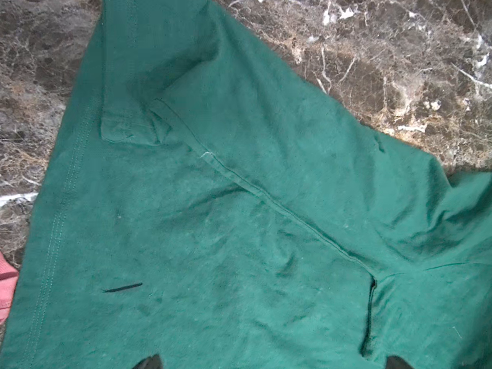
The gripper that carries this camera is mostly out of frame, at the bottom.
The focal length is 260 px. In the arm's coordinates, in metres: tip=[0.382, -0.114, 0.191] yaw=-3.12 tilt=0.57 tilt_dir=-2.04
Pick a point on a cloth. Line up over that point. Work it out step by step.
Cloth: at (297, 244)
Spot straight below the gripper: (217, 280)
Offset right in the image ~ 0.087 m
Offset up in the image ~ 0.032 m
Image right, in the arm's axes = (cos(yaw), sin(yaw)) = (cos(-3.12), sin(-3.12)) = (-1.000, -0.022)
Image up, in the arm's axes = (-sin(yaw), cos(yaw)) = (0.022, -1.000)
Move = offset right * image right + offset up * image up = 0.087 * (-1.000, -0.022) + 0.032 * (0.022, -1.000) = (-0.086, -0.034) m
New position = tip + move = (0.382, -0.114) + (-0.086, -0.034) = (0.296, -0.148) m
Length of the move = sqrt((-0.086)**2 + (-0.034)**2) = 0.092 m
Lined up before moving (within 0.02 m)? 0.092 >= 0.02, so no
